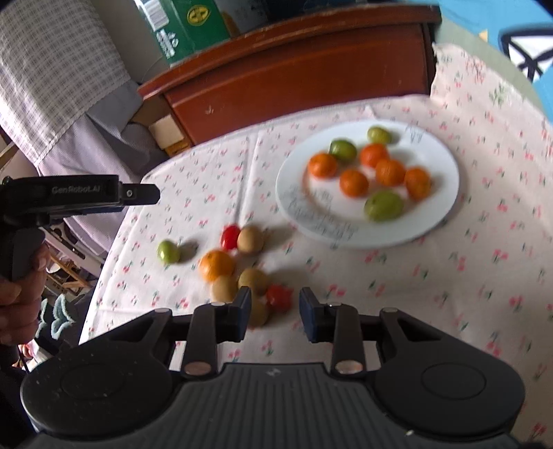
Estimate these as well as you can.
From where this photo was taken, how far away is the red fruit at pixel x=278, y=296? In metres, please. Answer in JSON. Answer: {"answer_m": 0.202}
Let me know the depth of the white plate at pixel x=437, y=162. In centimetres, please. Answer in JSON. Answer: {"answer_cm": 23.5}
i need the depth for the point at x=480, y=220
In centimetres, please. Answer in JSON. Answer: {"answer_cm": 18.6}
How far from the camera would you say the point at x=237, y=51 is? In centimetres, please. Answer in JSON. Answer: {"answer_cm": 29.6}
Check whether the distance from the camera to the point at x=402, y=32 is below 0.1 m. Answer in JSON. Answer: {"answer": false}
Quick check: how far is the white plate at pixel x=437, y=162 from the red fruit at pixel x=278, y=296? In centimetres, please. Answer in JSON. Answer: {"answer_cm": 22.3}
